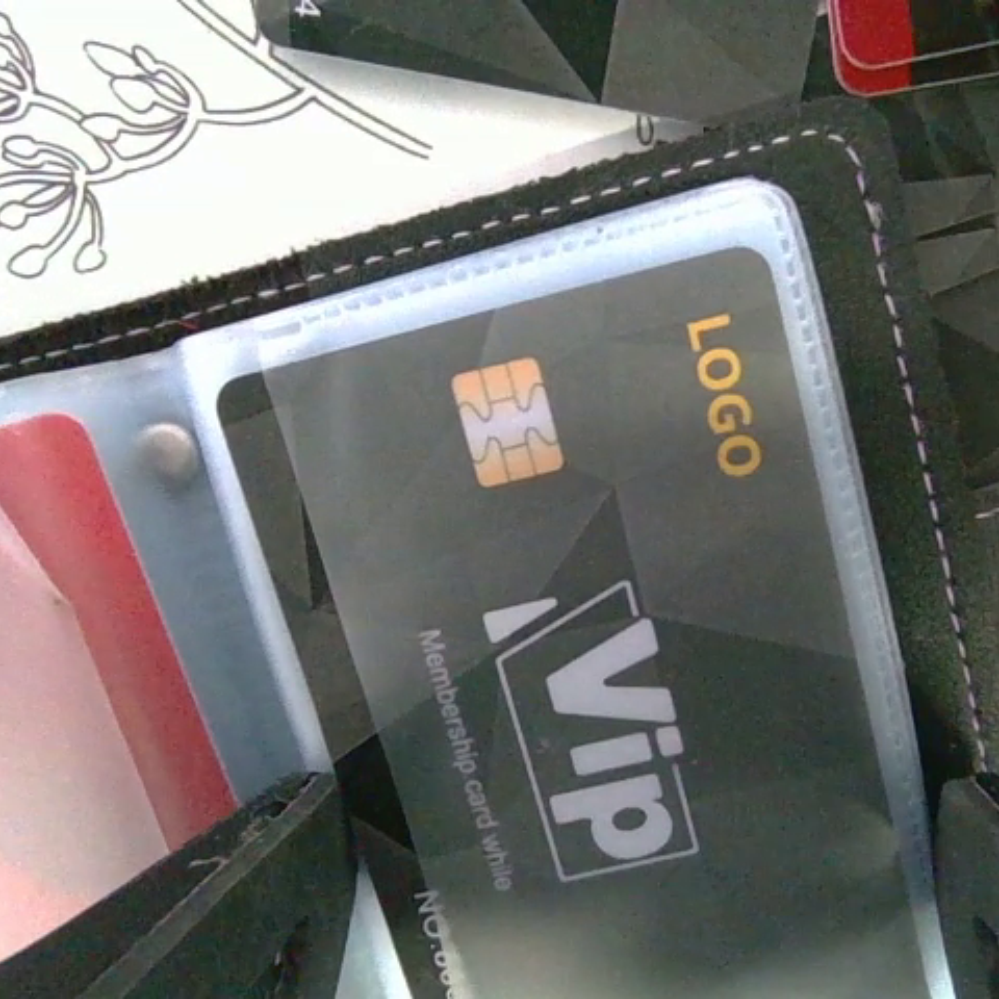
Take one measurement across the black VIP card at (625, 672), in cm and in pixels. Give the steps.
Real size ≈ 5.0 cm
Edges: (377, 741), (865, 607)
Size in the image = √((865 − 377)² + (741 − 607)²) = 506 px
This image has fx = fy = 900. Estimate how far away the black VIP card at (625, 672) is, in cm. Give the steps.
Depth = focal length × real size ÷ size in the image = 900 × 5.0 ÷ 506 = 8.9 cm
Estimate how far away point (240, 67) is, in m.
0.091
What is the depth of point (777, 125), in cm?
8.8
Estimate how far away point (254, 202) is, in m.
0.093
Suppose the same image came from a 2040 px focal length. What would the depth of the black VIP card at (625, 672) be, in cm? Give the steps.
Depth = focal length × real size ÷ size in the image = 2040 × 5.0 ÷ 506 = 20.2 cm
